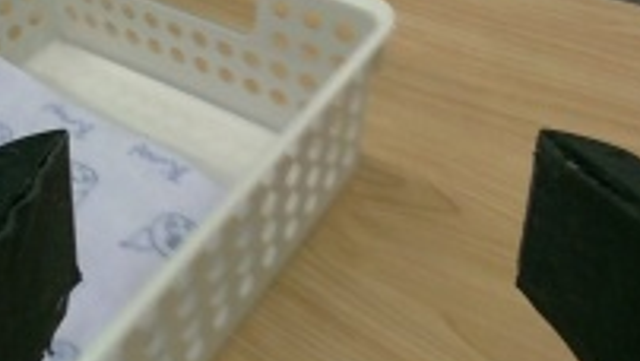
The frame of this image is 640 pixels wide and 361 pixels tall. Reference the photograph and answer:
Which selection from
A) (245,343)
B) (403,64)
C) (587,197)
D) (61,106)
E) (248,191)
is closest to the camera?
(587,197)

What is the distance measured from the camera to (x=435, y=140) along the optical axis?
1.066ft

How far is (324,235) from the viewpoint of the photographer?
0.943ft

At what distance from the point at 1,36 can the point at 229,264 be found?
0.680ft

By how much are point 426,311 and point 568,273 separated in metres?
0.18

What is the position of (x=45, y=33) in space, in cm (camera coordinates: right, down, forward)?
(-15.1, -8.1, 35.9)

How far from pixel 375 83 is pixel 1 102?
0.18 meters

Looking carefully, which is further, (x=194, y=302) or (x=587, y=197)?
(x=194, y=302)

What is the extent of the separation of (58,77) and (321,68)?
0.15 m

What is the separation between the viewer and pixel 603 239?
84 mm

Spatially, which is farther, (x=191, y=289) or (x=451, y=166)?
(x=451, y=166)

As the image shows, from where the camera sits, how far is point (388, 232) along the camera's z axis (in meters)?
0.29

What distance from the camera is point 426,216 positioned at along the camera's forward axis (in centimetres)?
29.5

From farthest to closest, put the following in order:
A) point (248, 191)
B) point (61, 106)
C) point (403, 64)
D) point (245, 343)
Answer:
point (403, 64) > point (61, 106) > point (245, 343) > point (248, 191)

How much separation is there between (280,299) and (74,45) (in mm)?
195

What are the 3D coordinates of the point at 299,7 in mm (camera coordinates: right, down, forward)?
(-9, -69, 270)

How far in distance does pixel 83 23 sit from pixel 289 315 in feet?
0.64

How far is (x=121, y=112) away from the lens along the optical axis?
0.33 metres

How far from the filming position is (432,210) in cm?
29.8

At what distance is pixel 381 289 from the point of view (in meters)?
0.27

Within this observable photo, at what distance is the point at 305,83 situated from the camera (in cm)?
29.3

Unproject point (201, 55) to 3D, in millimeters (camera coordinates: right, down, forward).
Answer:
(-56, -59, 316)

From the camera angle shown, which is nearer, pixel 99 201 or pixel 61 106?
pixel 99 201
